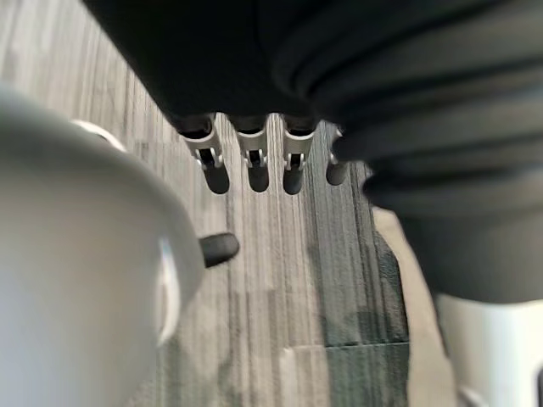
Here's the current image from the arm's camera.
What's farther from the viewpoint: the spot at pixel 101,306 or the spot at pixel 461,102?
Farther: the spot at pixel 101,306
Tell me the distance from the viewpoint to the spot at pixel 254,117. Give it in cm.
I'd estimate 12.0 centimetres.
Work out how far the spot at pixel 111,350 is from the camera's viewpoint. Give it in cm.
12.7 centimetres or so.
